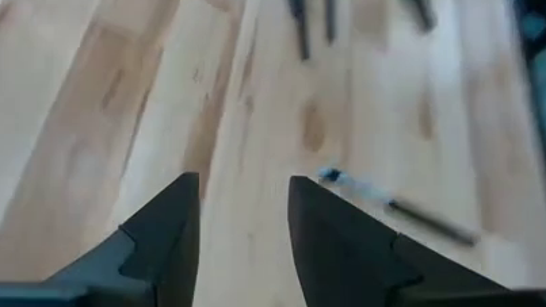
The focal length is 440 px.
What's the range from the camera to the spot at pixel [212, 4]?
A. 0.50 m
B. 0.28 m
B. 0.28 m
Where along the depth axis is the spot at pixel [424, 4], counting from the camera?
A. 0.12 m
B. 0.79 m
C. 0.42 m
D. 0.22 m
C. 0.42 m
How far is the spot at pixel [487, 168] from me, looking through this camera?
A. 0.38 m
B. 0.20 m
A. 0.38 m
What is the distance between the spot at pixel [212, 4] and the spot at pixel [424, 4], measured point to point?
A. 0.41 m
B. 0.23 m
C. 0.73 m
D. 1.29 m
B. 0.23 m
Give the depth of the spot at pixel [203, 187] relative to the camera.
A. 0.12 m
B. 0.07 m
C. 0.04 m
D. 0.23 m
D. 0.23 m
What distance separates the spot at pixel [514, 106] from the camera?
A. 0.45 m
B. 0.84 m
A. 0.45 m
